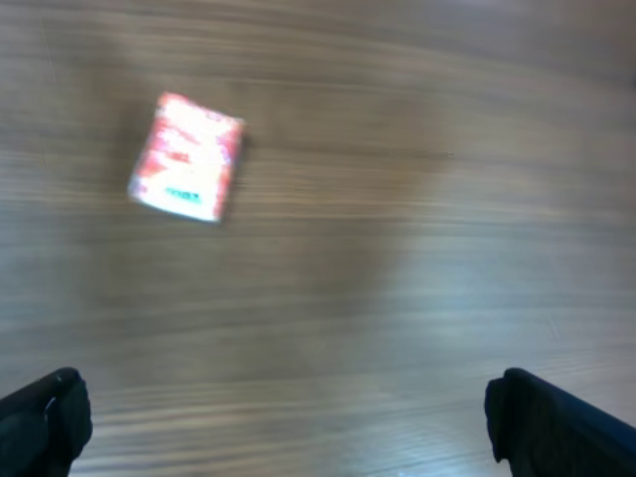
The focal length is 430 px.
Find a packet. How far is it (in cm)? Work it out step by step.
Location: (186, 158)
Endpoints: (172, 212), (207, 109)
Apparent size = sqrt((207 - 172)^2 + (212 - 109)^2) = 109 px
Physical size: about 7.2 cm
Depth = focal length * physical size / apparent size = 430 * 7.2 / 109 = 28.4 cm
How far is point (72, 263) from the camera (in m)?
0.280
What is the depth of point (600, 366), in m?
0.415
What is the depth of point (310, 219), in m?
0.333
